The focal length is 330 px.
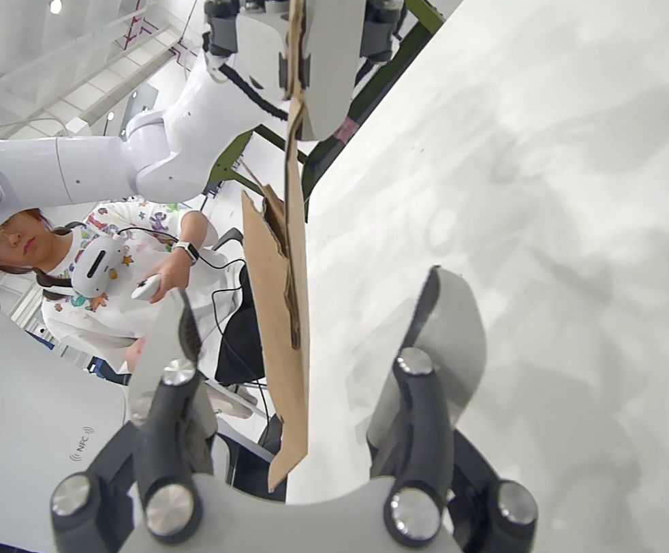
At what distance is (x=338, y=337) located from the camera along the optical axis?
0.375 m

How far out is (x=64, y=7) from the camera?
3947 millimetres

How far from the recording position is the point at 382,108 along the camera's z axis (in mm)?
515

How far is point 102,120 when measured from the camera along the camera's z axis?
4.844 meters

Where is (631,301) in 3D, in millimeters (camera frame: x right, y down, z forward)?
(150, 12, 164)

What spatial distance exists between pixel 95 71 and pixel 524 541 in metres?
7.152

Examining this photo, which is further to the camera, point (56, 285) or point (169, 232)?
point (169, 232)

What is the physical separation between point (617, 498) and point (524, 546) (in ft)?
0.391

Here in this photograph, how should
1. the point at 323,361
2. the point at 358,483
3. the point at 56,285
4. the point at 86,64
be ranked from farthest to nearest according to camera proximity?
the point at 86,64
the point at 56,285
the point at 323,361
the point at 358,483

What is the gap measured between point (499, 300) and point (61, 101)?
665.4 cm

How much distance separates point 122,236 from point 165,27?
6.798 metres

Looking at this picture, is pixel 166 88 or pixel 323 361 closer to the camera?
pixel 323 361

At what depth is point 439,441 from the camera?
7.1 cm

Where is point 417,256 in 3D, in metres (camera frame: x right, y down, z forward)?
(0.077, -0.020, 0.316)

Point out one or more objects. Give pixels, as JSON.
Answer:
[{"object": "panel", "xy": [279, 321]}]

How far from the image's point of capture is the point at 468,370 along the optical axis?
85mm

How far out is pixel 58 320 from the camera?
739mm

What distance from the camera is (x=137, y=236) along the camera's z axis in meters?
0.825
